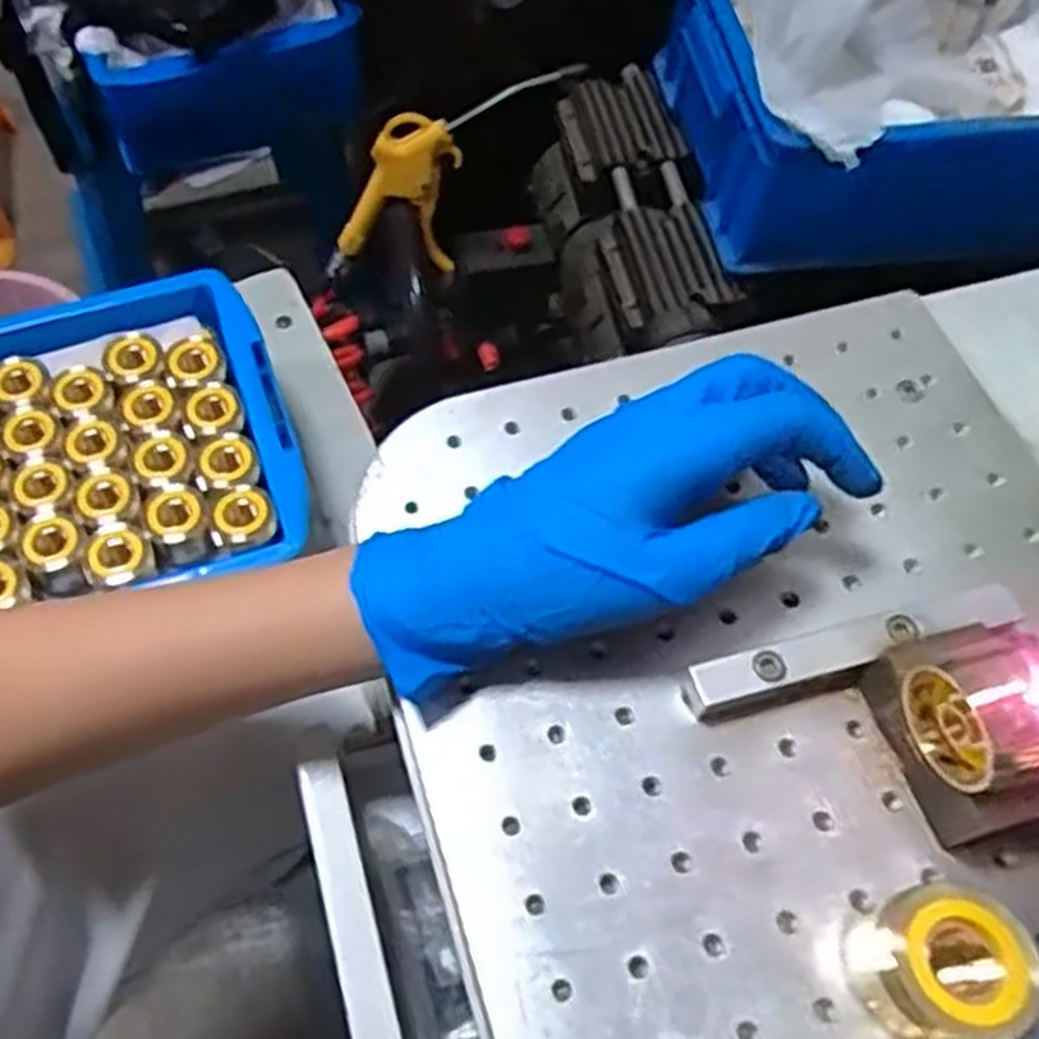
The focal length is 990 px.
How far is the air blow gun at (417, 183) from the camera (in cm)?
77.2
